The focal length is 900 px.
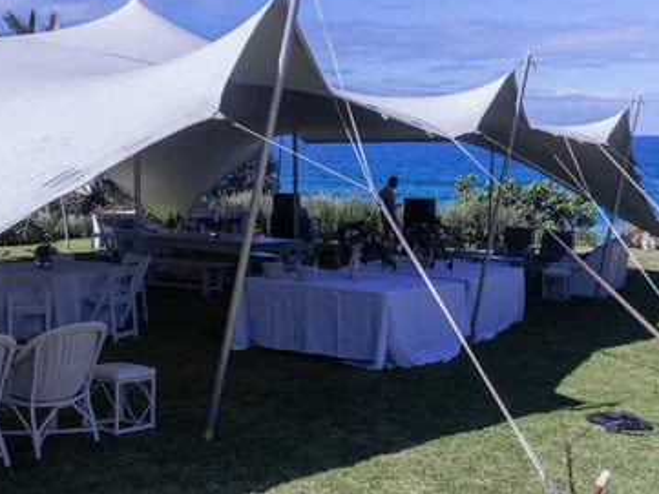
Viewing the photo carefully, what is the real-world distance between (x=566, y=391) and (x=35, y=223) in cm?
1169

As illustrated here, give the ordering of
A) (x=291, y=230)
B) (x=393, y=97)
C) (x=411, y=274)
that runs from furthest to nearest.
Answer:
(x=291, y=230)
(x=393, y=97)
(x=411, y=274)

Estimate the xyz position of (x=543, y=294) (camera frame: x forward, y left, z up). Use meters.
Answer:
(11.49, -2.69, -0.59)

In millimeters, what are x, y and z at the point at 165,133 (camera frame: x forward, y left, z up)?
(4662, 863, 595)

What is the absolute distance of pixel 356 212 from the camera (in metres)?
18.6

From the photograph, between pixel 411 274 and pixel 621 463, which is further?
pixel 411 274

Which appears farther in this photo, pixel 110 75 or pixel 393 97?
pixel 393 97

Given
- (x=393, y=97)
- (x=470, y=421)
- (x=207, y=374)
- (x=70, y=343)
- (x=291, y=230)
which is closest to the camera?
(x=70, y=343)

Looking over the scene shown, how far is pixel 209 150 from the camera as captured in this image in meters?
13.7

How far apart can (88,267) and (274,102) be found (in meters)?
3.83

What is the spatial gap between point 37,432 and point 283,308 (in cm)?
311

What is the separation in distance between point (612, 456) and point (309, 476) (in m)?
1.78

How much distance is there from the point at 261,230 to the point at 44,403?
11.9 m

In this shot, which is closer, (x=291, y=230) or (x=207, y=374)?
(x=207, y=374)

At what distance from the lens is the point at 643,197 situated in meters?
11.2

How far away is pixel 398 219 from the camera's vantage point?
14.6m

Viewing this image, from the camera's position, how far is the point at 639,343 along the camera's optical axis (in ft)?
28.3

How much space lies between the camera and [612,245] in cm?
1188

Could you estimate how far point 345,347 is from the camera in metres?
7.37

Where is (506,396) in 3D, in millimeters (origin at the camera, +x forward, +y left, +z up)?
(6543, -1265, -1071)

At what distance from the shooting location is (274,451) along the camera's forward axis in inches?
203

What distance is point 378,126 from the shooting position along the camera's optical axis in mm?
10977

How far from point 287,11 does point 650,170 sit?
7334cm
